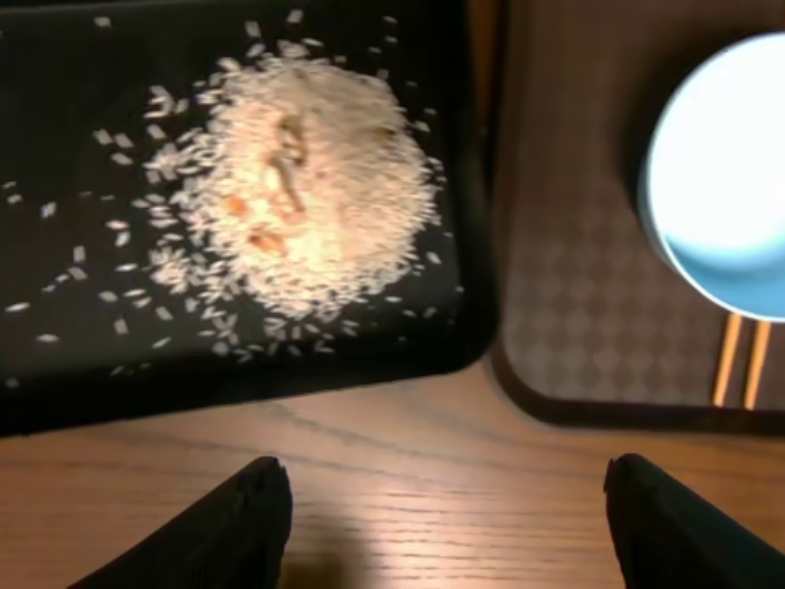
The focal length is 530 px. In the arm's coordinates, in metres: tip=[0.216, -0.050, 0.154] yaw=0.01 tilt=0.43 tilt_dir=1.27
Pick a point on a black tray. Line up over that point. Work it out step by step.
Black tray: pixel (15, 377)
Where the gripper would land: (393, 349)
Error right in the picture ≈ -0.173 m
Error up in the picture ≈ -0.013 m
Picture right, in the arm's axes = (cos(yaw), sin(yaw)) = (cos(0.01), sin(0.01)) = (1.000, 0.010)
Picture up, in the arm's axes = (-sin(yaw), cos(yaw)) = (-0.010, 1.000)
Move = error right · picture right + error up · picture up = -0.173 · (1.000, 0.010) + (-0.013) · (-0.010, 1.000) = (-0.173, -0.015) m
Target = tip + move = (0.216, -0.050) + (-0.173, -0.015) = (0.043, -0.065) m
Distance to move = √((-0.173)² + (-0.015)²) = 0.174 m
Lined up before moving (within 0.02 m)? 0.174 ≥ 0.02, so no
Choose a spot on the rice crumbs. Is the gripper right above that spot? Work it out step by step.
Rice crumbs: pixel (301, 182)
Where the gripper would land: (393, 349)
Error right in the picture ≈ -0.044 m
Error up in the picture ≈ 0.077 m
Picture right, in the arm's axes = (cos(yaw), sin(yaw)) = (cos(0.01), sin(0.01)) = (1.000, 0.010)
Picture up, in the arm's axes = (-sin(yaw), cos(yaw)) = (-0.010, 1.000)
Move = error right · picture right + error up · picture up = -0.044 · (1.000, 0.010) + 0.077 · (-0.010, 1.000) = (-0.045, 0.077) m
Target = tip + move = (0.216, -0.050) + (-0.045, 0.077) = (0.171, 0.027) m
Distance to move = √((-0.045)² + 0.077²) = 0.089 m
Lined up (within 0.02 m)? 0.089 ≥ 0.02, so no
